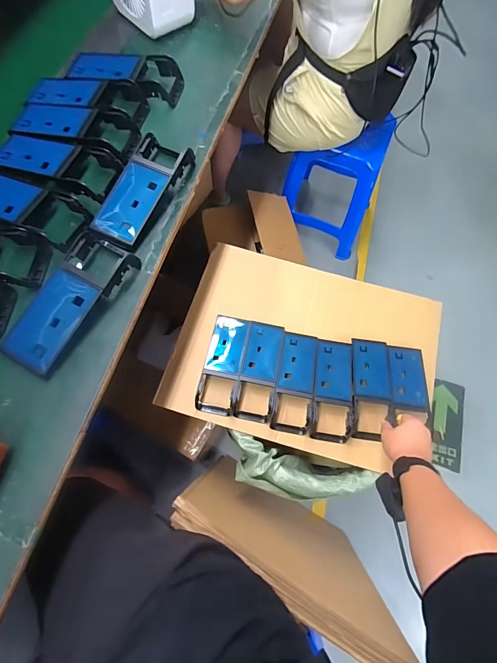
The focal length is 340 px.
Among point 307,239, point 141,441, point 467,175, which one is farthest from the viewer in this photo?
point 467,175

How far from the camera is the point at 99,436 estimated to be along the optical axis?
0.958 m

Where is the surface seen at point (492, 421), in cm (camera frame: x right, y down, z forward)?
(92.2, 33.9, 129.9)

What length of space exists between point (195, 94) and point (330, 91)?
39.7 centimetres

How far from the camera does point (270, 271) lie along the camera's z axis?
809 millimetres

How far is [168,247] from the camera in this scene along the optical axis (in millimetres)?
548

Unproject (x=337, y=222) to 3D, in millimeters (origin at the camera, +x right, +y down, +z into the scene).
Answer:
(392, -478, 1512)

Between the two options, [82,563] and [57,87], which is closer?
[82,563]

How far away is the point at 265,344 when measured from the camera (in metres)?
0.749

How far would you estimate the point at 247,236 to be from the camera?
1133 millimetres

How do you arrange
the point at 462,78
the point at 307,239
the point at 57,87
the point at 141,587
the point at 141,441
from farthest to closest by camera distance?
the point at 462,78 → the point at 307,239 → the point at 141,441 → the point at 57,87 → the point at 141,587

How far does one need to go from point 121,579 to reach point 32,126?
702 mm

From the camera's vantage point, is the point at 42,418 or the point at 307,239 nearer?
the point at 42,418

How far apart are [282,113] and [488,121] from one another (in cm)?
152.3

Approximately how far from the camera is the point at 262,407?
2.302 ft

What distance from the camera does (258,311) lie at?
77.7cm

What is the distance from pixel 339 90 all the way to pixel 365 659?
3.751 ft

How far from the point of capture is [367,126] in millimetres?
1062

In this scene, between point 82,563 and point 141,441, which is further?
point 141,441

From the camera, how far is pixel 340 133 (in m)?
0.959

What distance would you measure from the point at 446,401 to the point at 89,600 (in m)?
1.184

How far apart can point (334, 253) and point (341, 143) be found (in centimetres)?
47.5

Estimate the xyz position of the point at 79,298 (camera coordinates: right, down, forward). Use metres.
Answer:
(-0.231, -0.046, 0.471)
